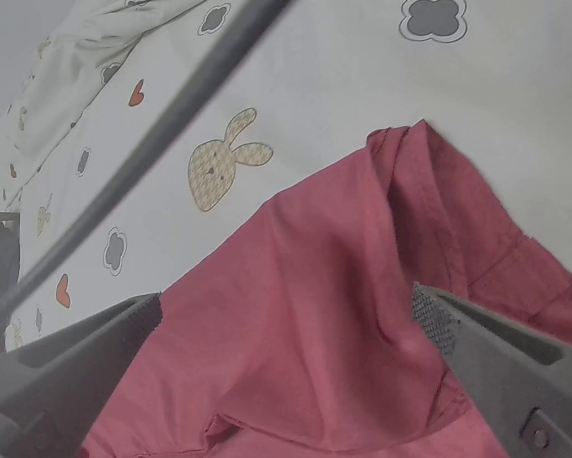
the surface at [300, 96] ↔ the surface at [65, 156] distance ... 466mm
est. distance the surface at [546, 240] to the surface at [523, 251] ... 18mm
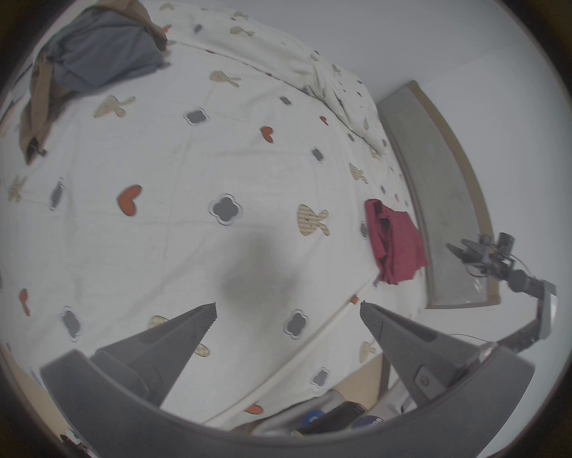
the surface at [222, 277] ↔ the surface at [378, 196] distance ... 539mm
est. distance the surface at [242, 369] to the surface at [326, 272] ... 216mm
